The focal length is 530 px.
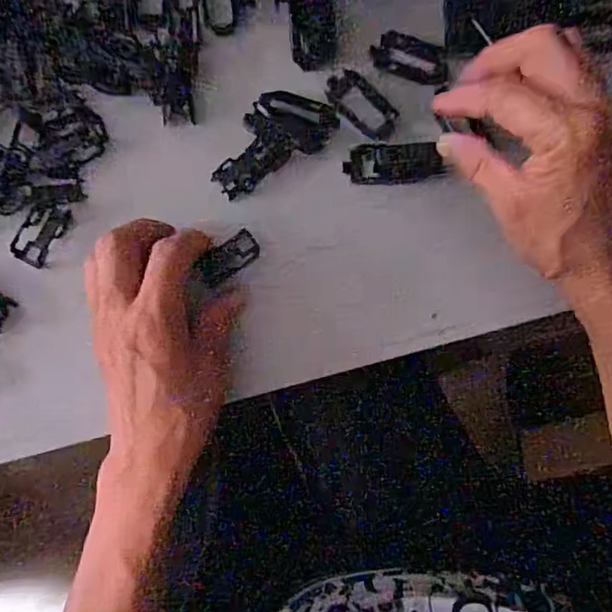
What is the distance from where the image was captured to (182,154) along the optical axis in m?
0.341

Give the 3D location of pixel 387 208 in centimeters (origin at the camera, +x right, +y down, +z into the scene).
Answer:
(5.3, -6.2, 34.6)

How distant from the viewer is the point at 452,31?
1.140ft

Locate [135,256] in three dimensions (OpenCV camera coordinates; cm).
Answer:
(-9.1, -2.6, 28.8)

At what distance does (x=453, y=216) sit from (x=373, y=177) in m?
0.057

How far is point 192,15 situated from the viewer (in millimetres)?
352

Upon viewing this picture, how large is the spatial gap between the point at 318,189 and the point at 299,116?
0.150 ft

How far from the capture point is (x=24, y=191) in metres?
0.335

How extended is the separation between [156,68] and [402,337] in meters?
0.230

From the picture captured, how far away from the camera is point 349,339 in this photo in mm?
343

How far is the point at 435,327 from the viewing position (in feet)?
1.112

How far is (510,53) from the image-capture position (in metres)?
0.273

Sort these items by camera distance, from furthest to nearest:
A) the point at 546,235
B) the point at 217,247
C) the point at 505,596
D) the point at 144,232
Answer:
the point at 505,596 > the point at 217,247 > the point at 144,232 > the point at 546,235

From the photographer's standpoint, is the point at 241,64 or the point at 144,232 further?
the point at 241,64

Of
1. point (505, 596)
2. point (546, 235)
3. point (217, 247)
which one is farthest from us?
point (505, 596)

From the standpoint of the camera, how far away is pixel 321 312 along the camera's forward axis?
0.344 metres

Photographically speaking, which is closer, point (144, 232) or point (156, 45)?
point (144, 232)

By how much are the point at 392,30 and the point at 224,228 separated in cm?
16.9

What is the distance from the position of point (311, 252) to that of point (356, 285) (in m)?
0.036

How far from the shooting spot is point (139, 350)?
0.270 meters

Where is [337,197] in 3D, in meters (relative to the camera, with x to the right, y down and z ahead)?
(0.020, -0.069, 0.346)

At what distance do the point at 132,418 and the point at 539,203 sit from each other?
0.763ft

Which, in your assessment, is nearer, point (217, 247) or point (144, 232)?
point (144, 232)
